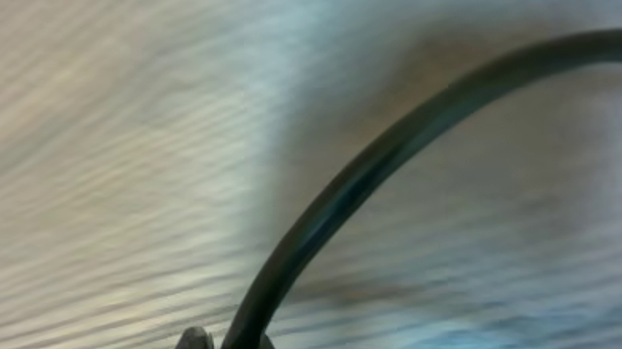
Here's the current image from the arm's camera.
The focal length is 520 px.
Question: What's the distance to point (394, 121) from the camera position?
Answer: 0.125 m.

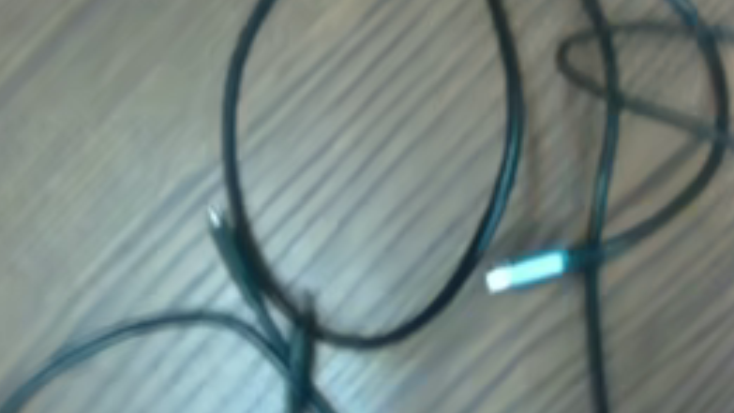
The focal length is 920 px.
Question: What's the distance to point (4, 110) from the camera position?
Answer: 0.374 m.

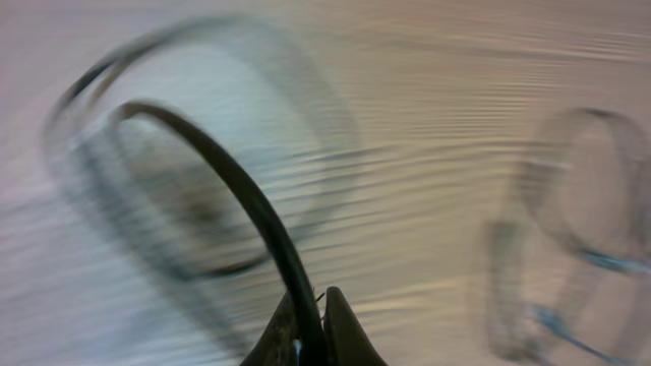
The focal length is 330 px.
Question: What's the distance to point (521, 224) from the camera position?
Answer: 0.323 m.

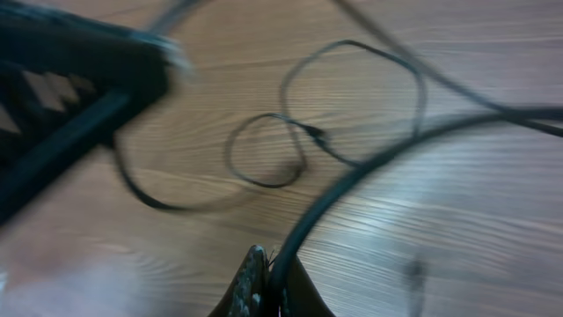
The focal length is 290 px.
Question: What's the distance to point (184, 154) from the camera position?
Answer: 0.549 m.

